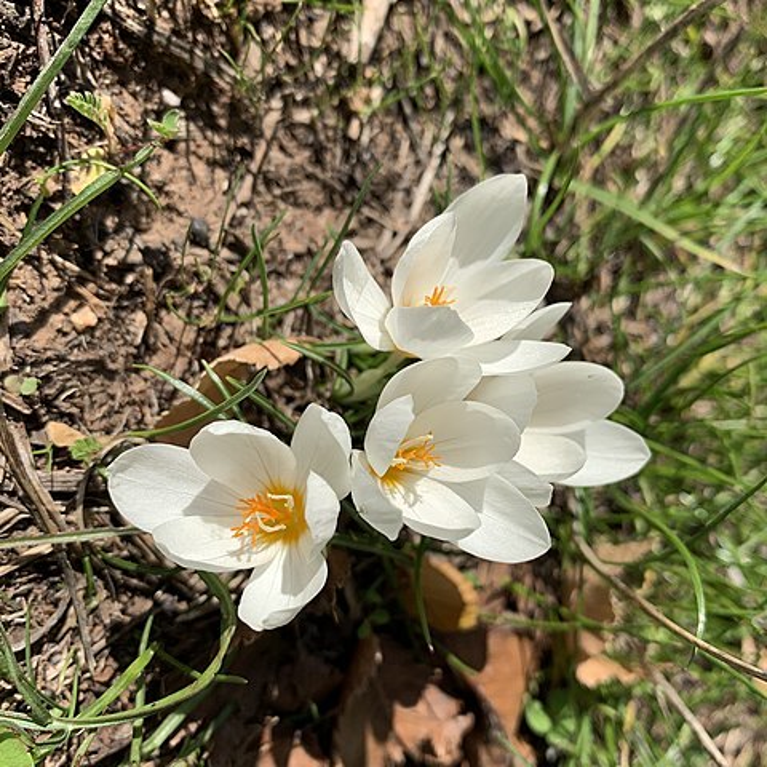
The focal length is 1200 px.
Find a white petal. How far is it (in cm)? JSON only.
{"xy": [163, 486], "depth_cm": 29.9}
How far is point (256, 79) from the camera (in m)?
0.376
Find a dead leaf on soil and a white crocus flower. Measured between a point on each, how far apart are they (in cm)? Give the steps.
Dead leaf on soil: at (229, 369), depth ~ 33.3 cm
White crocus flower: at (243, 507), depth ~ 30.9 cm
Gap in the image plane ~ 3.6 cm
Depth gap = 33.3 - 30.9 = 2.4 cm
Total distance = sqrt(gap in the image plane**2 + depth gap**2) = sqrt(3.6**2 + 2.4**2) = 4.3 cm
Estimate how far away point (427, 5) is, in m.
0.420
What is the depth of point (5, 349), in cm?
32.1
